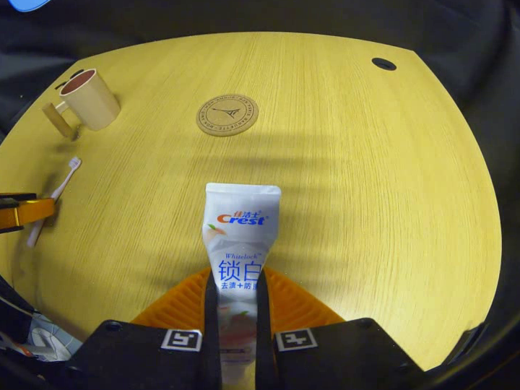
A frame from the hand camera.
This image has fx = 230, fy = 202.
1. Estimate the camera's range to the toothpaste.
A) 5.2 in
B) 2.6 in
A)
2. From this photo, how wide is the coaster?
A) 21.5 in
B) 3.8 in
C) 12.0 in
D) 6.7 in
B)
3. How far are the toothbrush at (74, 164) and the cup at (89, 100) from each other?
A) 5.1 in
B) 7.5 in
A)
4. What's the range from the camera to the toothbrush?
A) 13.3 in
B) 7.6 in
A)
